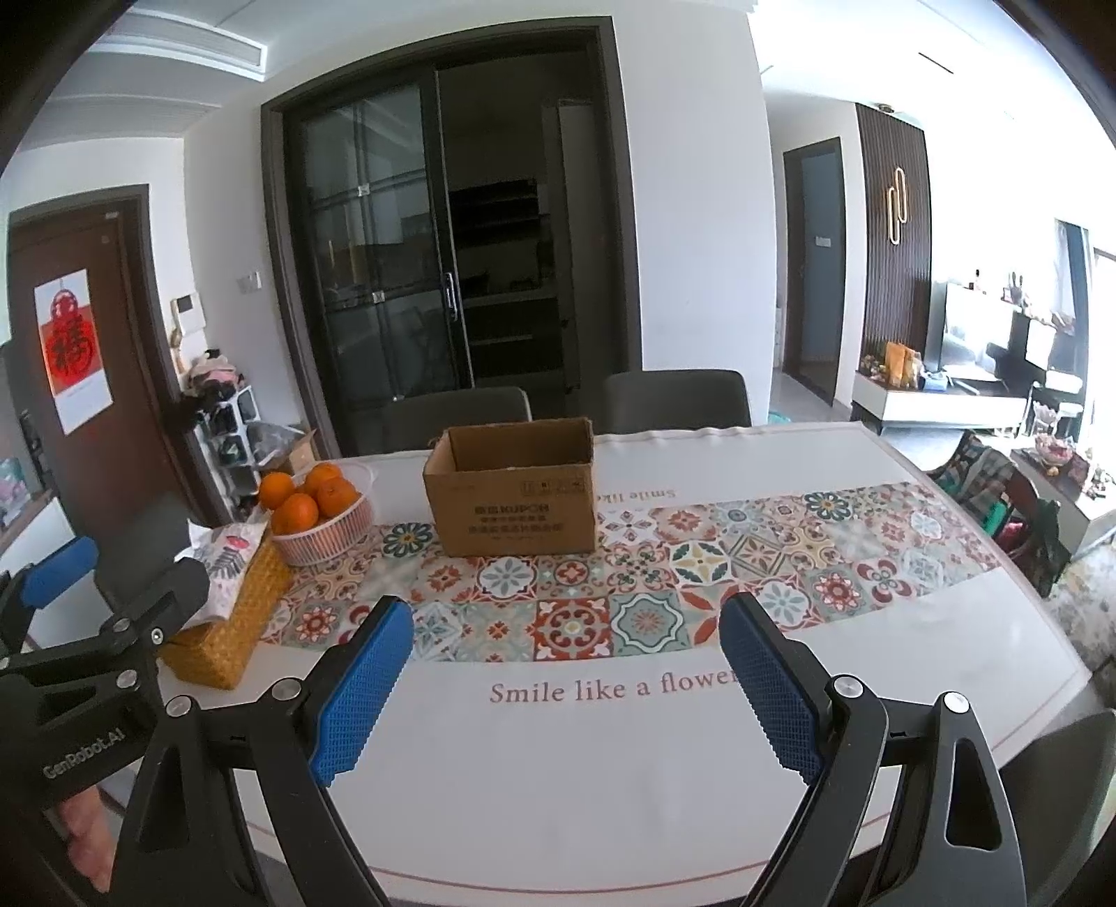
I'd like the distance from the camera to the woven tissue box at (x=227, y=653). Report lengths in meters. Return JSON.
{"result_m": 0.411}
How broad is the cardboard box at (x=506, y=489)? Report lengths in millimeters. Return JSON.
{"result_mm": 227}
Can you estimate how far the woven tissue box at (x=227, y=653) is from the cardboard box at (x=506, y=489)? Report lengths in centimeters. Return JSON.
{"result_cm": 46.4}
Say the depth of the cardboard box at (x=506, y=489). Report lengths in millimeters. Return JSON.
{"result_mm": 567}
